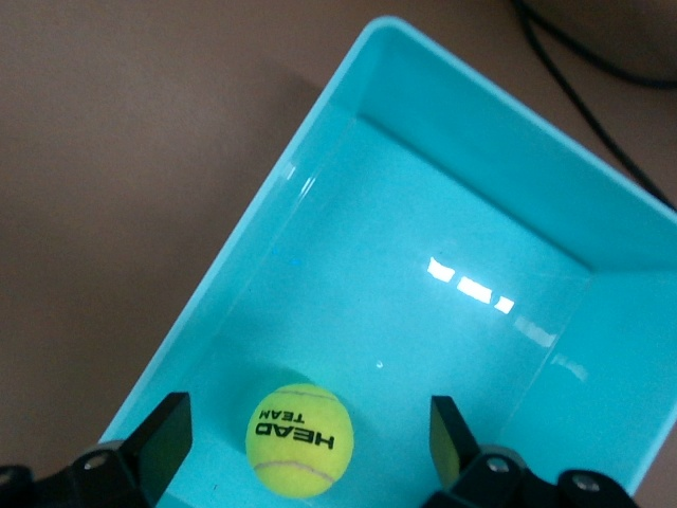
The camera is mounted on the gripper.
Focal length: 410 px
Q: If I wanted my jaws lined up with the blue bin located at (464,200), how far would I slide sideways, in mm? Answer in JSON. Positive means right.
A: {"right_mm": 101}
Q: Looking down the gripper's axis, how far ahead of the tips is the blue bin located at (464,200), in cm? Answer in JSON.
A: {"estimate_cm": 13.8}
